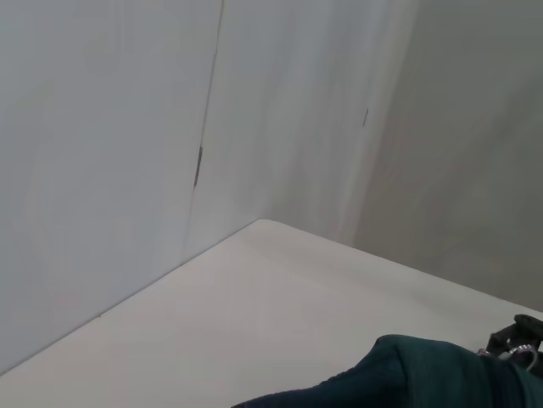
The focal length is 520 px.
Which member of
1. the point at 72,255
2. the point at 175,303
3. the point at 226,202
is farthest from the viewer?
the point at 226,202

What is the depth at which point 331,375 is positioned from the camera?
45.0 centimetres

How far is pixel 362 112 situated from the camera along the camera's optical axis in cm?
113.6

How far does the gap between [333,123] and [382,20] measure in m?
0.25

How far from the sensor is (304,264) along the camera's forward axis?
658 millimetres

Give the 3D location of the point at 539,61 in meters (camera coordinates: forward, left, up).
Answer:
(1.330, -0.696, 0.369)

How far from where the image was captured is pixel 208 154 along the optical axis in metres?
0.55

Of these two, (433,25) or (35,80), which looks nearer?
(35,80)

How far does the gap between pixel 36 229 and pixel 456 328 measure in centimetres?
45.4

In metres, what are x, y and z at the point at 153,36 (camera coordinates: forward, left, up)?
(0.402, 0.087, 0.131)

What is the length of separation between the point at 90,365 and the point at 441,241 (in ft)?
4.28

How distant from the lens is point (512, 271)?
4.892 feet

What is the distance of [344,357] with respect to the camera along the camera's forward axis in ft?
1.58

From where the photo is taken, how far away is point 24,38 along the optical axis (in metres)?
0.30

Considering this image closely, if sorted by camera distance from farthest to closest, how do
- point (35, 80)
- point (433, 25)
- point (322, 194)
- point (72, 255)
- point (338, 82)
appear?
1. point (433, 25)
2. point (322, 194)
3. point (338, 82)
4. point (72, 255)
5. point (35, 80)

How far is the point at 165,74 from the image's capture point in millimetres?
432

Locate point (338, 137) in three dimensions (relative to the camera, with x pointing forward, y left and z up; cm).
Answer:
(101.1, -14.1, 13.5)

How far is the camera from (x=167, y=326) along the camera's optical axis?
46.8cm

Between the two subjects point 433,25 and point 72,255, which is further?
point 433,25

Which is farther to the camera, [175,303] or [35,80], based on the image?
[175,303]

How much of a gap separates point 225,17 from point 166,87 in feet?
0.34

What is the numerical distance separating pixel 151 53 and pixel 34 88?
0.11 meters

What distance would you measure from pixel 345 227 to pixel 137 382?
1.06 metres
